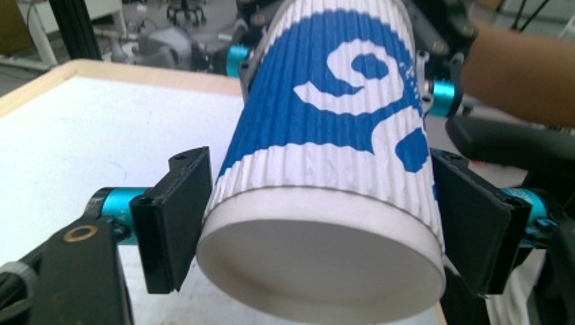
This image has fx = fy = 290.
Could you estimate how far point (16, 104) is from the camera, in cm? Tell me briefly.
39.6 cm.
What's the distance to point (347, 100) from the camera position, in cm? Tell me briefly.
It's roughly 7.7 cm from the lens.
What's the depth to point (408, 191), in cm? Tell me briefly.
That's 6.6 cm.
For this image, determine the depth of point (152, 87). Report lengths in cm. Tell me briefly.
47.7 cm or so.
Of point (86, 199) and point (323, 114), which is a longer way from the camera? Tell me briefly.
Point (86, 199) is more distant.
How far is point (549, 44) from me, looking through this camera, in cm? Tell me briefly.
That's 28.4 cm.
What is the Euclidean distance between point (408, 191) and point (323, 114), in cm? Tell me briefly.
About 2.7 cm, straight-line.
